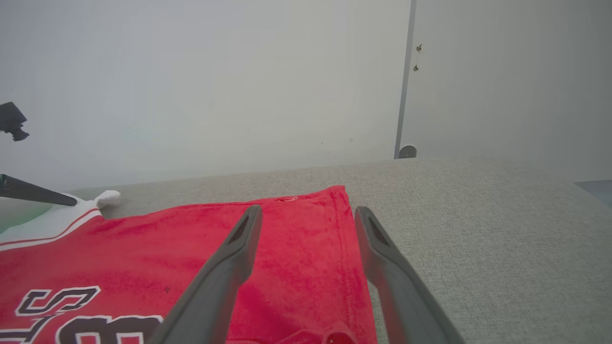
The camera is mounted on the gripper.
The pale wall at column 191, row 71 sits 45.9 cm from the camera.
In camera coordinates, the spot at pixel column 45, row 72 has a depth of 44.8 cm.
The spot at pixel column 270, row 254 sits 21.0 cm from the camera.
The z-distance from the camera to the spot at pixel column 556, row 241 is 19.7 cm.
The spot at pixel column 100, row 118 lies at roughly 50.9 cm from the camera.
